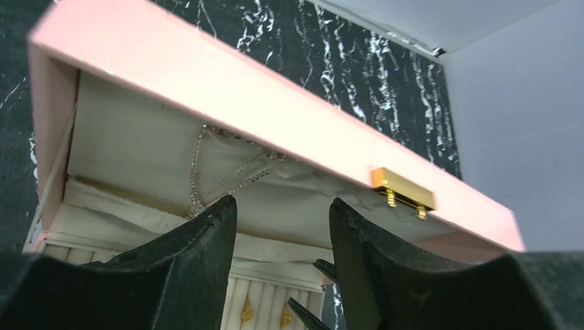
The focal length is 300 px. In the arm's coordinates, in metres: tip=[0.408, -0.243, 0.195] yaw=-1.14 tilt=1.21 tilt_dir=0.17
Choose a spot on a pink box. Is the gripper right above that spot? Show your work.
Pink box: pixel (120, 40)
Where the gripper would land: (281, 203)
Error right in the picture ≈ -0.081 m
Error up in the picture ≈ 0.025 m
Picture right, in the arm's axes = (cos(yaw), sin(yaw)) = (cos(-1.14), sin(-1.14)) = (0.418, -0.909)
Picture up, in the arm's axes = (-sin(yaw), cos(yaw)) = (0.909, 0.418)
Move = error right × picture right + error up × picture up = -0.081 × (0.418, -0.909) + 0.025 × (0.909, 0.418) = (-0.011, 0.084) m
Goal = tip + move = (0.408, -0.243) + (-0.011, 0.084) = (0.397, -0.159) m
Distance to move = √((-0.011)² + 0.084²) = 0.085 m
Lined up (within 0.02 m)? 0.085 ≥ 0.02, so no
